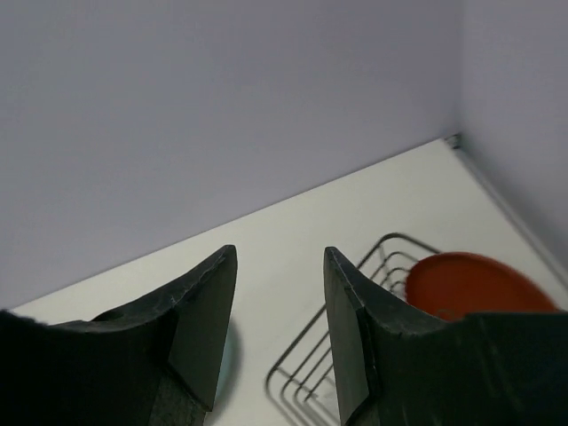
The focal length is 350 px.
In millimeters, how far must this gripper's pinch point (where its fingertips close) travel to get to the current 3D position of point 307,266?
448

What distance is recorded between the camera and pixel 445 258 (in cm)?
38.3

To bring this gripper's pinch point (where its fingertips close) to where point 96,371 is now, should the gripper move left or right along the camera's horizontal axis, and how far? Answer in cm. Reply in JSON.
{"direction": "left", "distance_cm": 2.3}

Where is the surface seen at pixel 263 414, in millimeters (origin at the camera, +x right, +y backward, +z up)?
(-39, -474, -279)

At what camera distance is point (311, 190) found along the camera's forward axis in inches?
27.16

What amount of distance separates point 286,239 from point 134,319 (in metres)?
0.569

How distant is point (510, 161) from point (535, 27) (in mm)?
220

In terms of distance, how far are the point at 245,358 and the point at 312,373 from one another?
11.2 centimetres

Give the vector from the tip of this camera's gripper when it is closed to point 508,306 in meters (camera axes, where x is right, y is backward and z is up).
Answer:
(0.222, -0.194, -0.077)

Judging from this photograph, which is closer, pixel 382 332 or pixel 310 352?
pixel 382 332

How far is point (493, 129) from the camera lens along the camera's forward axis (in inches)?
23.37

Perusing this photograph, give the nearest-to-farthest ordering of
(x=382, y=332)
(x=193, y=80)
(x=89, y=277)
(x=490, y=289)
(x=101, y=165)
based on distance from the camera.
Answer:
(x=382, y=332) < (x=490, y=289) < (x=193, y=80) < (x=101, y=165) < (x=89, y=277)

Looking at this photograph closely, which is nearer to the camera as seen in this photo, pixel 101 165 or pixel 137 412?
pixel 137 412

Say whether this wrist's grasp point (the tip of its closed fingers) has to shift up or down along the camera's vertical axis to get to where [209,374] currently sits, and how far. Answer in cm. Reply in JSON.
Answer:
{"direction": "down", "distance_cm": 3.1}

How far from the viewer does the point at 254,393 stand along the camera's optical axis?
0.494 meters

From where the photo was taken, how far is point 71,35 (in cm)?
43.1

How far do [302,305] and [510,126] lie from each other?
43.7 centimetres

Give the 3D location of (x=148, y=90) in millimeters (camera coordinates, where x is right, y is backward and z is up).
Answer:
(-206, -499, 173)

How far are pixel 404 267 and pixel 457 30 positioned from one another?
35.8 centimetres

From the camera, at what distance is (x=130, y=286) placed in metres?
0.714

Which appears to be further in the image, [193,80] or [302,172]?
[302,172]

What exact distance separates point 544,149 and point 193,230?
62.7cm

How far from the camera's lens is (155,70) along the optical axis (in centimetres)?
47.9

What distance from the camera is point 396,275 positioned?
0.524 m

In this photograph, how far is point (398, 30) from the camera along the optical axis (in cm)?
49.1

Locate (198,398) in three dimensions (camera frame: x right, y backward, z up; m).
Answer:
(-0.025, -0.093, -0.051)

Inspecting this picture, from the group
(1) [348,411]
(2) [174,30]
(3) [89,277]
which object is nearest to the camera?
(1) [348,411]
